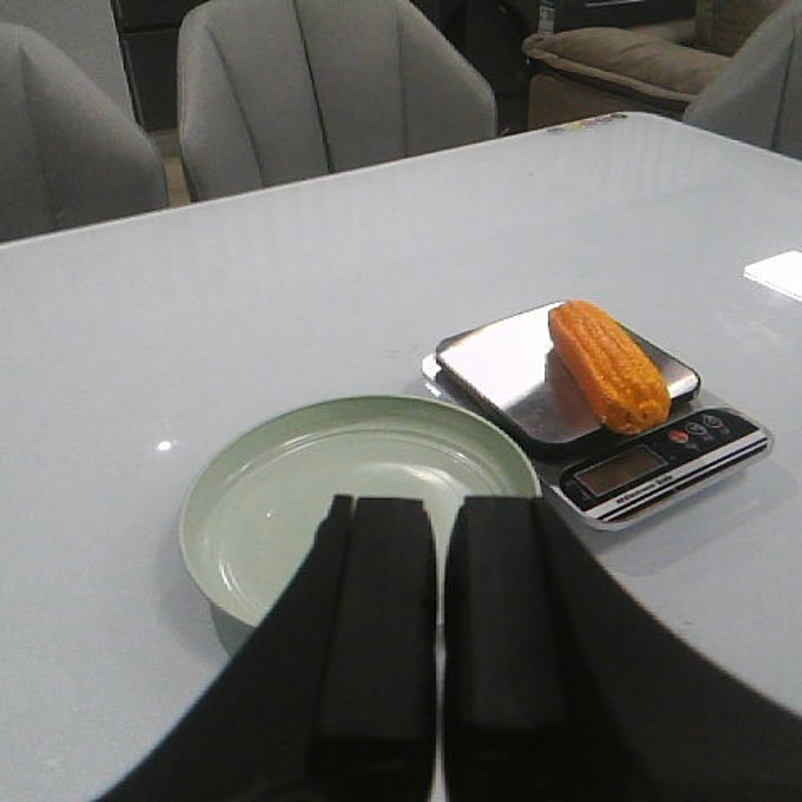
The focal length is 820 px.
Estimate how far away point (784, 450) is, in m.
0.530
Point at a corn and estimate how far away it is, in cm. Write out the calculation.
Position in the image: (620, 383)
Opposite edges: (578, 384), (639, 346)
Size in pixels = sqrt((639 - 578)**2 + (384 - 346)**2) = 72 px
True size ~ 4.3 cm
Depth = focal length * true size / size in pixels = 820 * 4.3 / 72 = 49.0 cm
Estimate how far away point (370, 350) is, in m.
0.641
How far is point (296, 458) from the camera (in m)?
0.507
